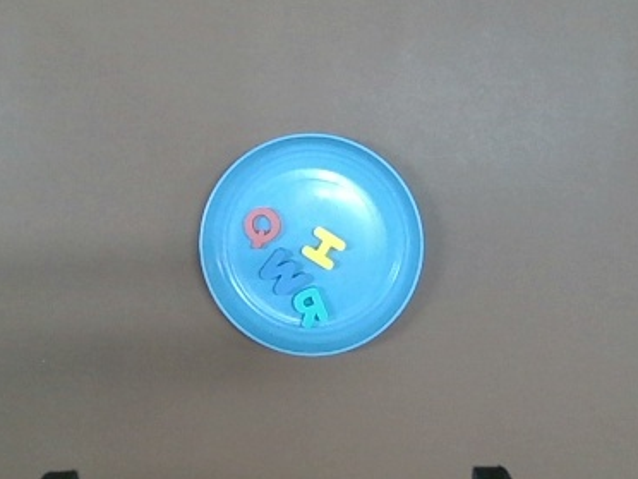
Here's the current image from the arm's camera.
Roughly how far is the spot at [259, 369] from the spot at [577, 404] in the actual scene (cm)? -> I get 29.7 cm.
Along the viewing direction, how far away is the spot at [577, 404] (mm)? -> I'd say 614 mm.
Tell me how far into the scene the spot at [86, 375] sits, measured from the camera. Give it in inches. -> 24.9 in.
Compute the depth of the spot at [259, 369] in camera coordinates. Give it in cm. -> 62.5 cm from the camera.
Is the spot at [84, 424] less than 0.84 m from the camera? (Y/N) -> Y.
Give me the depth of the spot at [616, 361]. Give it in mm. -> Somewhere near 609 mm.
